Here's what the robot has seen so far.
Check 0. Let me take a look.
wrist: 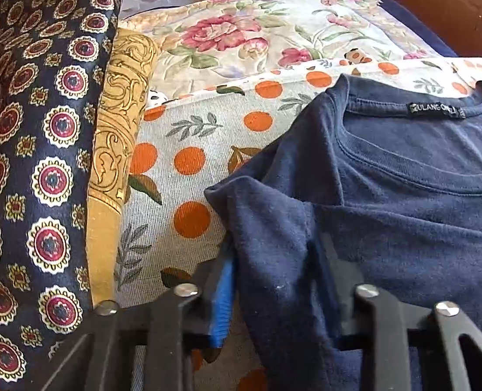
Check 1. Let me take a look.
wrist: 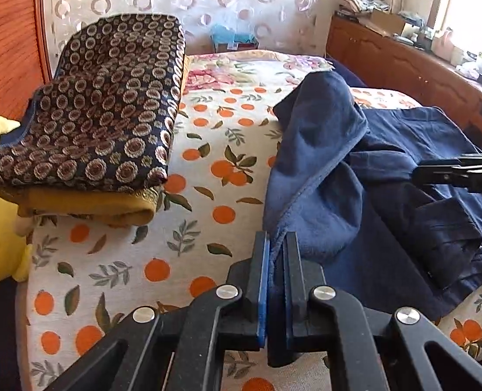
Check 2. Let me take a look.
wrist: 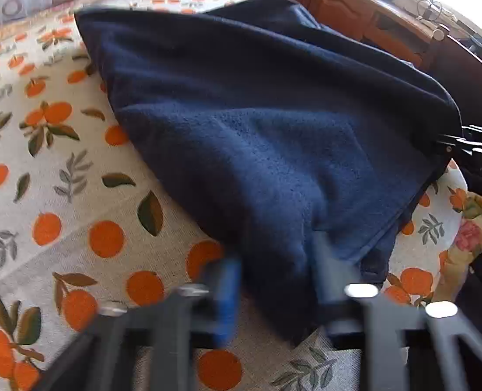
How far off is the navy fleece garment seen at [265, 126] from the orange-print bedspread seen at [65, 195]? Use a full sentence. A string stretched from the orange-print bedspread seen at [65, 195] to the navy fleece garment seen at [265, 126] would measure 13.1 cm.
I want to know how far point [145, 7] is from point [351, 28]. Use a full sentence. The segment joining point [145, 7] and point [351, 28] has a length of 117.0 cm.
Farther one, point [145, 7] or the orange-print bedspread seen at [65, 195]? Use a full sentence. Depth comparison of point [145, 7] and the orange-print bedspread seen at [65, 195]: the farther is point [145, 7].
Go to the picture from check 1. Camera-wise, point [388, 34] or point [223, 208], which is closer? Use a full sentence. Out of point [388, 34] and point [223, 208], closest to the camera is point [223, 208].
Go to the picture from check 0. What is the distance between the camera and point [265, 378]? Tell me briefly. The range from the camera to point [265, 378] is 10.1 cm.
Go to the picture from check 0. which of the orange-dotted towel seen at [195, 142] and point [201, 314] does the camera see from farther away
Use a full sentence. Between the orange-dotted towel seen at [195, 142] and point [201, 314], the object deeper in the scene is the orange-dotted towel seen at [195, 142].
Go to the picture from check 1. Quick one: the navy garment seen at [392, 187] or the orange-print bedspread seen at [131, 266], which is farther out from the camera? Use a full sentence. Ranking the orange-print bedspread seen at [131, 266] and the navy garment seen at [392, 187] by depth, the farther comes out as the navy garment.
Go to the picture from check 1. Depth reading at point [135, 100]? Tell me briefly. The camera is separated from point [135, 100] by 22.4 cm.
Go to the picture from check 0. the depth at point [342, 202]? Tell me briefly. The distance from the camera to point [342, 202] is 12.2 cm.
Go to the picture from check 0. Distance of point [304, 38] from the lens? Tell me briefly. The depth of point [304, 38] is 69.7 cm.
